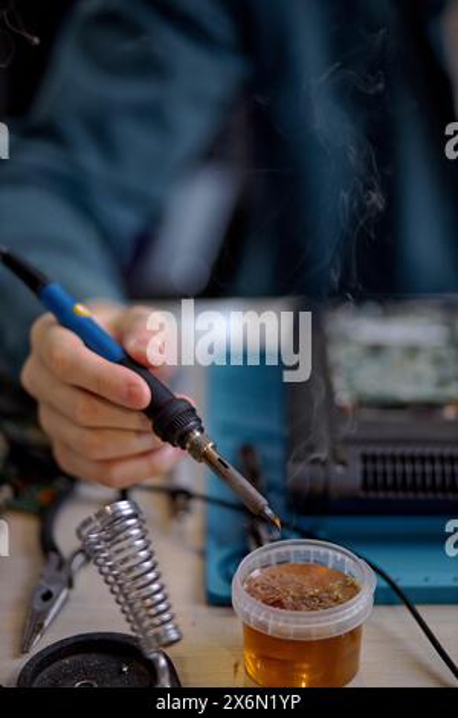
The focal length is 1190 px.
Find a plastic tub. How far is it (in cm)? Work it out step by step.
Location: (303, 630)
Edges: (295, 686), (312, 541)
Size in pixels = √((312 - 295)² + (686 - 541)²) = 146 px
True size ≈ 6.5 cm
Depth = focal length · true size / size in pixels = 1190 · 6.5 / 146 = 53.0 cm
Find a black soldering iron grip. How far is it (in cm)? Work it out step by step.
Location: (167, 408)
Edges: (129, 358), (185, 446)
Size in pixels = √((185 - 129)² + (446 - 358)²) = 104 px
True size ≈ 5.0 cm
Depth = focal length · true size / size in pixels = 1190 · 5.0 / 104 = 57.2 cm
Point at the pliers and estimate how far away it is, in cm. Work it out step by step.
Location: (51, 573)
Edges: (26, 653), (69, 478)
Size in pixels = √((69 - 26)² + (653 - 478)²) = 180 px
True size ≈ 9.2 cm
Depth = focal length · true size / size in pixels = 1190 · 9.2 / 180 = 60.8 cm
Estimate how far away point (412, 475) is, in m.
0.66
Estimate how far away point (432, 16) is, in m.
0.62
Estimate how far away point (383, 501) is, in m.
0.65
